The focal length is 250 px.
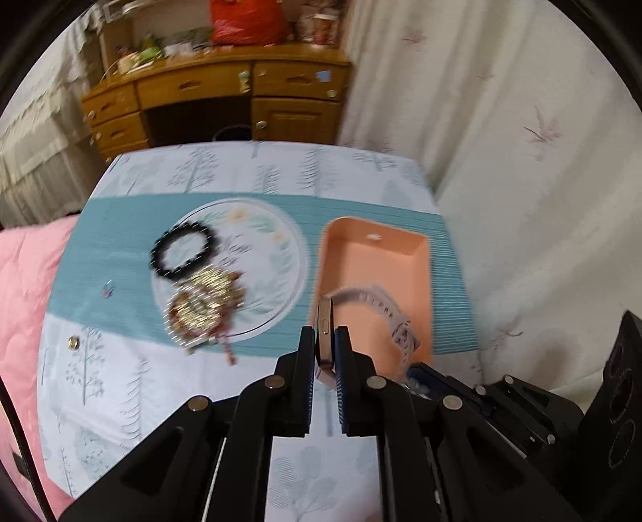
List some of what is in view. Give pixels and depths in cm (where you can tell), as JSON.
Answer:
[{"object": "pink-strapped watch", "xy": [375, 307]}, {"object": "pink quilt", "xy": [23, 305]}, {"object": "small pink ring", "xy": [107, 288]}, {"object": "wooden desk", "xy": [224, 104], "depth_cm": 85.4}, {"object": "peach tray", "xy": [421, 281], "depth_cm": 28.6}, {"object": "black bead bracelet", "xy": [182, 255]}]

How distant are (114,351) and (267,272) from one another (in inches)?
8.89

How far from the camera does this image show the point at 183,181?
1.137 ft

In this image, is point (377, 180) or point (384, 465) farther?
point (377, 180)

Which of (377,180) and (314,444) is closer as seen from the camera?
(314,444)

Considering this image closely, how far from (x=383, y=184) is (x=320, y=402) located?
0.352 m

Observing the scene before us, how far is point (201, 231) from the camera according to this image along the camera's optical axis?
29.9cm

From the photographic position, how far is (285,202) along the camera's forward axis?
1.144 ft

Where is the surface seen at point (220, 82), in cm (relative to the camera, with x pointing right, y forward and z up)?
(-36.6, 65.7, 70.0)

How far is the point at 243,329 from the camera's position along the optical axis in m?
0.258

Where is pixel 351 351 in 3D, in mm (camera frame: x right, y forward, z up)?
(13, 99, -33)

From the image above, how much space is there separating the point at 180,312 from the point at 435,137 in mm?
527

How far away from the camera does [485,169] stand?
264mm

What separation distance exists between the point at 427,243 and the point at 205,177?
352mm

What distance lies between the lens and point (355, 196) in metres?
0.375

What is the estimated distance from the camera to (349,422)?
6.7 centimetres

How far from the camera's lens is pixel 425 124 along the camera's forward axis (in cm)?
44.2

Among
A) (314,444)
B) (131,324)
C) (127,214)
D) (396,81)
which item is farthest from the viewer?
(396,81)
